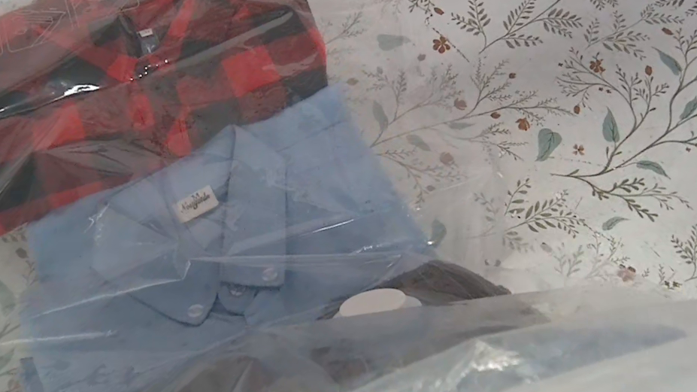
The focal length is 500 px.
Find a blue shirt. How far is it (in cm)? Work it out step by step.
Position in the image: (271, 226)
Opposite edges: (29, 336), (382, 170)
Apparent size = sqrt((382 - 29)^2 + (336 - 170)^2) = 390 px
Actual size: about 29.3 cm
Distance from the camera = focal length * actual size / apparent size = 500 * 29.3 / 390 = 37.6 cm
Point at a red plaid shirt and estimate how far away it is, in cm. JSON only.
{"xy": [165, 47], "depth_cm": 43.9}
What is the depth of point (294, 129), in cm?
42.6
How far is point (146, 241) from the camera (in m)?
0.387
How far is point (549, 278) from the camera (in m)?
0.387
